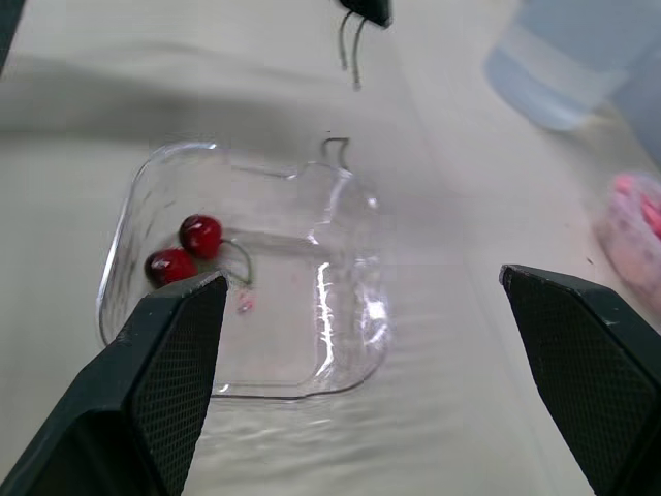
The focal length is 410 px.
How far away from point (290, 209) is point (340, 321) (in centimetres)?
10.7

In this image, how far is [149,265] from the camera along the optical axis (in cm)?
26.9

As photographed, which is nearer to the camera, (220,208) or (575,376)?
(575,376)

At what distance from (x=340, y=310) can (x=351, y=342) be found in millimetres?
26

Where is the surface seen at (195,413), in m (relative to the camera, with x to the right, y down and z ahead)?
(-0.026, 0.031, 0.076)

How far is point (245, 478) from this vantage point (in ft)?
0.78

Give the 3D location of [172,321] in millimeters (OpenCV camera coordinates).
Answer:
(-27, 12, 69)

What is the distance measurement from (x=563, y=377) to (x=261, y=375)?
221 millimetres

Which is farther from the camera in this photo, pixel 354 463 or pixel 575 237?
pixel 575 237

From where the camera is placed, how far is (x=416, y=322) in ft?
1.06

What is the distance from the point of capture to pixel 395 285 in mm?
336

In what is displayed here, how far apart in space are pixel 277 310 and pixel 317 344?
38 mm

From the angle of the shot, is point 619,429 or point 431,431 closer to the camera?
point 619,429

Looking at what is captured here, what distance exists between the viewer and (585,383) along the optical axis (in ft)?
0.23

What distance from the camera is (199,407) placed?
79 mm

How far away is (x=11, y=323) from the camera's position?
0.794 feet

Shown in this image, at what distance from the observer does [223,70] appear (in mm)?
410
